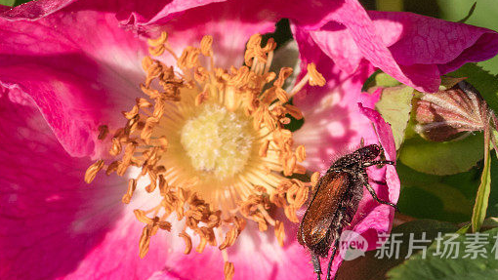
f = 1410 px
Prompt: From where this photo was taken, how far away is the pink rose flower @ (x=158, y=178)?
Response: 11.3 centimetres.

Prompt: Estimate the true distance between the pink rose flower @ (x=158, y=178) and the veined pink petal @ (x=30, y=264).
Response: 1.3 centimetres.

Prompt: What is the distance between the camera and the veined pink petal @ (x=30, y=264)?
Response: 10.8 centimetres.

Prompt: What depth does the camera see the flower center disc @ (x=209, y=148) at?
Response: 11.5 centimetres.

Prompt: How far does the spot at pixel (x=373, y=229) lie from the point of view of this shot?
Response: 9.9 centimetres.

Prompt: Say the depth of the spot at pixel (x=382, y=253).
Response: 10.1 centimetres.

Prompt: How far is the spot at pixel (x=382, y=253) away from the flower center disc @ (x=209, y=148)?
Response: 2.0 centimetres.

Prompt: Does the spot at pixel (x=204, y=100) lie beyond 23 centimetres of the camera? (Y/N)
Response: N.

